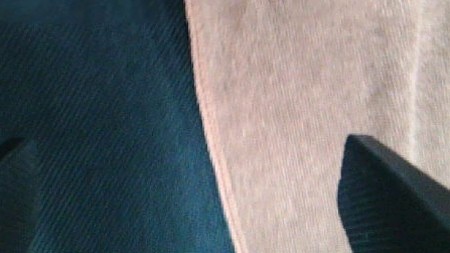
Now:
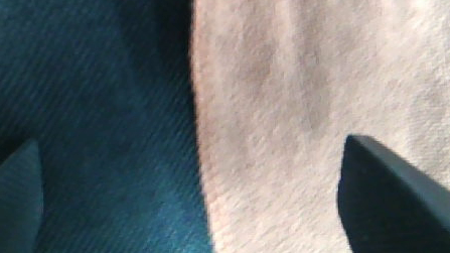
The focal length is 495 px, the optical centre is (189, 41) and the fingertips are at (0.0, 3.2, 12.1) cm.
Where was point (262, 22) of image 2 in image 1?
out of view
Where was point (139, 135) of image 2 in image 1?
[148, 57]
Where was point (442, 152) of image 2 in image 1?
[387, 76]
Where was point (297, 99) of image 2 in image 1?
[268, 31]
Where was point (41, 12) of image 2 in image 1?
out of view
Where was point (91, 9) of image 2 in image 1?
out of view
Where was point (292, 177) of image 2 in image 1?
[267, 94]
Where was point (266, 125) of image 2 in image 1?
[245, 52]
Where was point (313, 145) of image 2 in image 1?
[283, 68]
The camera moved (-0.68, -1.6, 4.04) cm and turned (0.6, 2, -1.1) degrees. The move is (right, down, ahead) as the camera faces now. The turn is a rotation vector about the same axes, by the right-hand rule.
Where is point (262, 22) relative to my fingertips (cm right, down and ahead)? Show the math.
Match in image 1: out of view, so can't triangulate
Depth by eye ≈ 12.2 cm
Right of the camera = (x - centre x) * depth / focal length = (262 - 189) * 12.2 / 495 = 1.8 cm
Down from the camera = (y - centre y) * depth / focal length = (22 - 41) * 12.2 / 495 = -0.5 cm
Offset = (right, down, depth) - fingertips = (1.8, -0.5, 12.2) - (0.0, 3.2, 12.1) = (1.8, -3.7, 0.1) cm
If I closed now, would that point be between the fingertips? no
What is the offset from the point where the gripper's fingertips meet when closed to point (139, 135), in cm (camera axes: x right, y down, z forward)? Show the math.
Match in image 1: (148, 57)
Lens distortion: small
With the camera's turn undone = (148, 57) rotated by (-0.6, -2, 1.1) degrees = (130, 61)
Disparity in y = 61 - 135 = -74 px
Pixels from centre = 61 - 41 = 20 px
Depth = (focal length * move down - pixels from centre * move ahead) / disparity = (495 * (-1.6) - 20 * 4.04) / (-74) = (-792 - 80.8) / (-74) = -872.8 / (-74) = 11.8 cm
Right of the camera = (x - centre x) * depth / focal length = (139 - 189) * 11.8 / 495 = -1.2 cm
Down from the camera = (y - centre y) * depth / focal length = (135 - 41) * 11.8 / 495 = 2.2 cm
Offset = (right, down, depth) - fingertips = (-1.2, 2.2, 11.8) - (0.0, 3.2, 12.1) = (-1.2, -1.0, -0.3) cm
If I closed now, would that point be between the fingertips? yes
